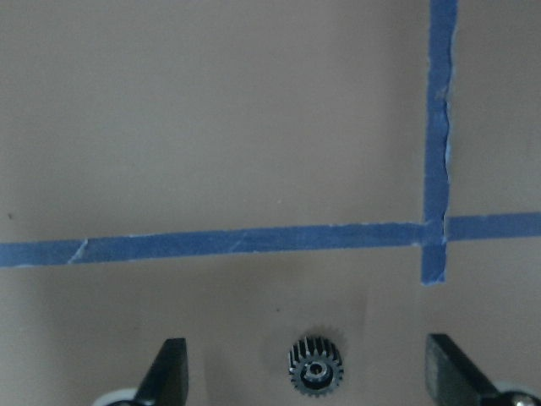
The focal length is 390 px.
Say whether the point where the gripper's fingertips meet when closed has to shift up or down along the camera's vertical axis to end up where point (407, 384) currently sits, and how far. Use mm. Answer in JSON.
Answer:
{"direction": "down", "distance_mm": 20}

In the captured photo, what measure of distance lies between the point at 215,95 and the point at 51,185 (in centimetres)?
7.1

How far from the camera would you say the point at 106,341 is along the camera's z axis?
0.16 m

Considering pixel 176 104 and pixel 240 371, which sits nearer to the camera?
pixel 176 104

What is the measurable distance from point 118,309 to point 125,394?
0.04m

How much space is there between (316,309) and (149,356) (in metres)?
0.07

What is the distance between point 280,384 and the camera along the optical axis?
16.7cm

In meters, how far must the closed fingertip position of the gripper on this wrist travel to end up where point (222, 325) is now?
0.03

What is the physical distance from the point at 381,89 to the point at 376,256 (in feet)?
0.21

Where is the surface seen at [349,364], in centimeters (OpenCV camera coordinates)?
(3.2, 6.9, 16.5)

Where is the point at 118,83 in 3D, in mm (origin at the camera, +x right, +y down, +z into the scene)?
(-56, -43, 140)

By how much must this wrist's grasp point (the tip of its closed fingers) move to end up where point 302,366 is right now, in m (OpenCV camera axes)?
(-0.001, 0.007, -0.005)

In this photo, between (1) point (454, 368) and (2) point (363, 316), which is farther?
(2) point (363, 316)

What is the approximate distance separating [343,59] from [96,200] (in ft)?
0.35

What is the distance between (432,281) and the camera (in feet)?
0.52

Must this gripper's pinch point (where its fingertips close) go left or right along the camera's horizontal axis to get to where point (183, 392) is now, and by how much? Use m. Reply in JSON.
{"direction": "left", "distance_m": 0.044}

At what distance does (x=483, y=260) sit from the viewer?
156 millimetres

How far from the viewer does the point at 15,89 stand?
0.14 meters

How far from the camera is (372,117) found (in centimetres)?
14.4

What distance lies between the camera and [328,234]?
6.03 inches

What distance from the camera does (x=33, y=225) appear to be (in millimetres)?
151

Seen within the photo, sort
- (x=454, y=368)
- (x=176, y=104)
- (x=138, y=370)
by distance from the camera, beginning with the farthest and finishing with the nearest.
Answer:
(x=138, y=370) > (x=176, y=104) > (x=454, y=368)

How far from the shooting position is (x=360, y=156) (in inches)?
5.79

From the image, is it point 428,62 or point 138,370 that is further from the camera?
point 138,370

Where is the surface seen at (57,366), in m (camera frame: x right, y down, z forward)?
(-0.091, 0.069, 0.163)

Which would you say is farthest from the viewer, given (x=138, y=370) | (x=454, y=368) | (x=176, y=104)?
(x=138, y=370)

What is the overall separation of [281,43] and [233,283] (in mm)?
93
